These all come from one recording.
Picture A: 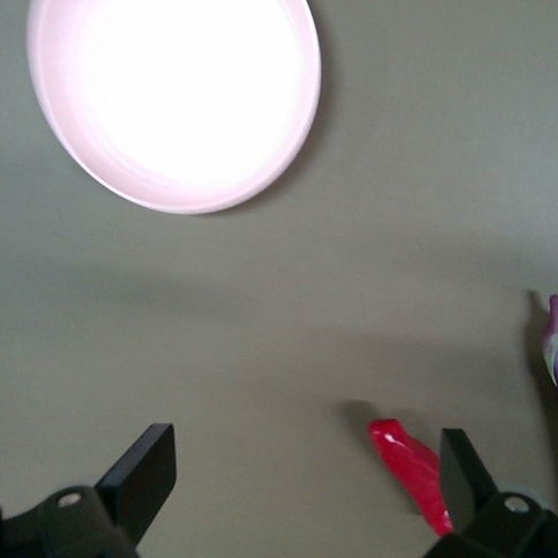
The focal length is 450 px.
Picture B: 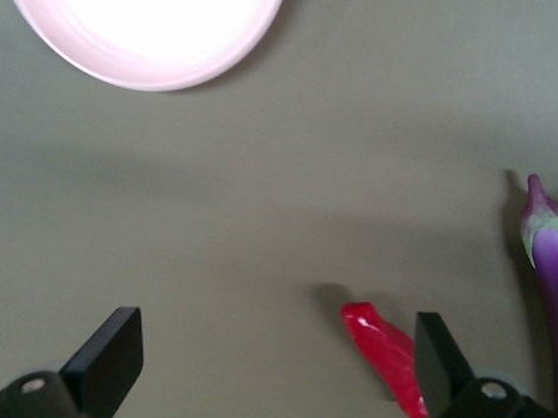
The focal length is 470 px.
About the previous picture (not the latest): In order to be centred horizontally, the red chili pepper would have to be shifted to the left.
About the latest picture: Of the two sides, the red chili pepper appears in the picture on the right.
